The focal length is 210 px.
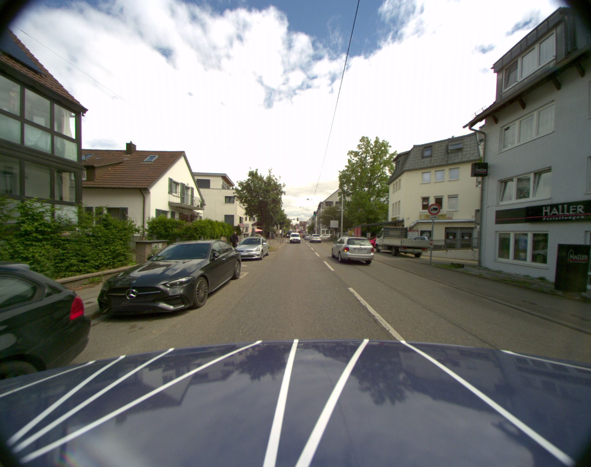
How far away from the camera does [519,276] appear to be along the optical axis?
30.6 ft

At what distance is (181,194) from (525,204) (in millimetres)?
23081

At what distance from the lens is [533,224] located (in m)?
8.78

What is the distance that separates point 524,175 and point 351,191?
109 ft

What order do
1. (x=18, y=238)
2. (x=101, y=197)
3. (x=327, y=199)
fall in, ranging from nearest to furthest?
1. (x=18, y=238)
2. (x=101, y=197)
3. (x=327, y=199)

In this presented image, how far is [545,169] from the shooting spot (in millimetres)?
8383

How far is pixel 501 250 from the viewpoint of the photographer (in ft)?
36.4

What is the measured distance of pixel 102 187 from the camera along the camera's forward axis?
14.9 meters

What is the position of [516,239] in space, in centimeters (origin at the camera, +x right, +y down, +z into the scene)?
(1174, 17, 1109)

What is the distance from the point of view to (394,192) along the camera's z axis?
29.5m

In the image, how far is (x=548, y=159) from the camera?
8.29 metres

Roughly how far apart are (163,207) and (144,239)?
2937 millimetres

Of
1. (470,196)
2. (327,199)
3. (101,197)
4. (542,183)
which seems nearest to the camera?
(542,183)

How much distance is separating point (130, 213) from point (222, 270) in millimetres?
14068

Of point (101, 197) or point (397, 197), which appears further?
point (397, 197)

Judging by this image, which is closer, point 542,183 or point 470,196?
point 542,183

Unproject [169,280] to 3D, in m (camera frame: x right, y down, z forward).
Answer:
(-2.56, 0.89, 4.16)

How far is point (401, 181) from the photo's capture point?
26835 mm

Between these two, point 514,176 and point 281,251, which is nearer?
point 514,176

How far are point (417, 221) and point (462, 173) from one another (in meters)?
6.18

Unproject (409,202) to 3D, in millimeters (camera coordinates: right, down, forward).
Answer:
(13208, -3907, 24349)

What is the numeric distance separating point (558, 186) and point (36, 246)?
17.0 metres

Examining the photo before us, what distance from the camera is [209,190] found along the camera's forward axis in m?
30.2
